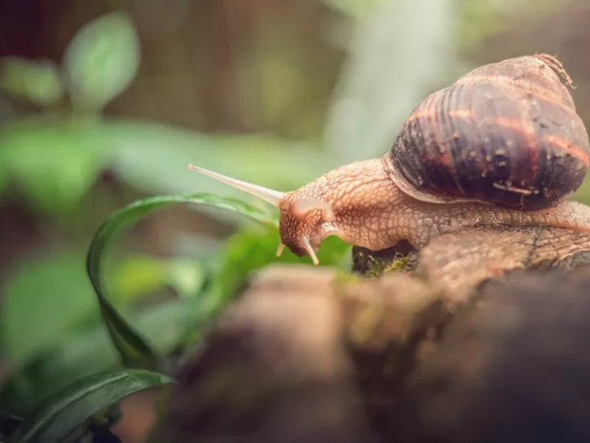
**length the brown shell at x=495, y=138 please
(in cm) Return JSON.**
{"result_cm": 3.5}

**Compute the depth of the brown shell at x=495, y=138 in camera coordinates. (in cm) Return JSON.**
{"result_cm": 11.6}

